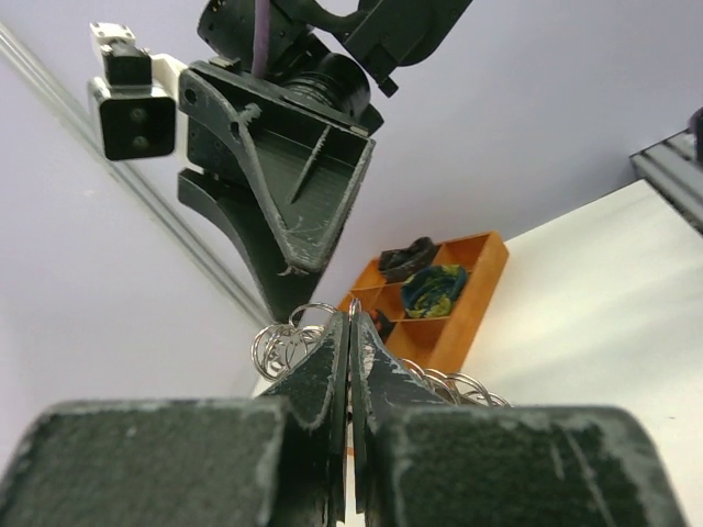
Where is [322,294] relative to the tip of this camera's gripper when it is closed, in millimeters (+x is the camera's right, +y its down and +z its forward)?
(-71, 46, 723)

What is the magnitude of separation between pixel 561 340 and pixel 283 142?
1.239ft

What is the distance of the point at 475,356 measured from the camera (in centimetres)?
51.4

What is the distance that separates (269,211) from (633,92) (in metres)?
0.63

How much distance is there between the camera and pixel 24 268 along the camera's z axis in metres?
0.57

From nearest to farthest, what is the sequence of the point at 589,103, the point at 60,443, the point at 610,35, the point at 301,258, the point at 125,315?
the point at 60,443 < the point at 301,258 < the point at 610,35 < the point at 589,103 < the point at 125,315

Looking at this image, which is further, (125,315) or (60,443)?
(125,315)

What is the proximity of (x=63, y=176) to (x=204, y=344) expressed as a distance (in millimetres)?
359

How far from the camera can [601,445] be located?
0.03 meters

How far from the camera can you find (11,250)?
57.1 cm

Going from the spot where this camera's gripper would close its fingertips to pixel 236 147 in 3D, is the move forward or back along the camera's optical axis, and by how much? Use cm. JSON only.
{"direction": "forward", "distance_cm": 5.2}

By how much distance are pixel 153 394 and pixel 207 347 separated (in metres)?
0.14

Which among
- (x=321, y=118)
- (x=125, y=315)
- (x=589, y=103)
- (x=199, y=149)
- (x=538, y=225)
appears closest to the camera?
(x=321, y=118)

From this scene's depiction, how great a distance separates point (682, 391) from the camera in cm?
34.1

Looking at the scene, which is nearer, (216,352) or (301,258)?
(301,258)

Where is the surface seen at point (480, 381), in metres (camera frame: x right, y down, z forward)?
(0.135, 0.132, 0.473)

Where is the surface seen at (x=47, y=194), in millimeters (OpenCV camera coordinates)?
(-473, -104, 646)

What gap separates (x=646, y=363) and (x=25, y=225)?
773mm

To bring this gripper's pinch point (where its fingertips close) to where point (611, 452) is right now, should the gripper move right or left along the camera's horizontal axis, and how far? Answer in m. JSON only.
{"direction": "right", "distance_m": 0.021}

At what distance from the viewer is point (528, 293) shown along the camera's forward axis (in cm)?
54.2

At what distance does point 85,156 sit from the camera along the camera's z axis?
728mm

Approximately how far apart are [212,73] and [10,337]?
51.9 cm

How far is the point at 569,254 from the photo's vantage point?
55.5 cm

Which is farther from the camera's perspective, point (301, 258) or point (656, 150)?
point (656, 150)

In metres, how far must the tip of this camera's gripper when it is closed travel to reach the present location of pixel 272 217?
0.06

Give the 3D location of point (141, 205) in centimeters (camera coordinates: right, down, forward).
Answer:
(-40.1, -10.5, 78.7)

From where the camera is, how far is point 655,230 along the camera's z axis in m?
0.50
